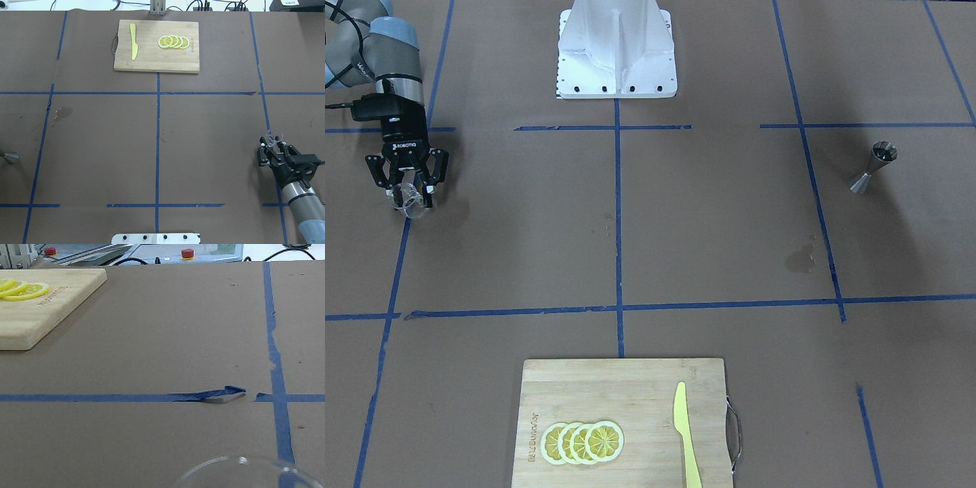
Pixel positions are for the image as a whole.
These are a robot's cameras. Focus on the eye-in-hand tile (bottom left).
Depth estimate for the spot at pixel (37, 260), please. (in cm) Depth: 72.0 cm.
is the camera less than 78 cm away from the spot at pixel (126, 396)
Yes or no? yes
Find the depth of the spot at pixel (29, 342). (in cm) It's 44.4 cm away.
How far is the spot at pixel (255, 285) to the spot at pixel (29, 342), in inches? The distance is about 11.7 in.
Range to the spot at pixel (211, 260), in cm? I'd say 98.4 cm.
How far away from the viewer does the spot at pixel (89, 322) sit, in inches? It's 19.8 in away.
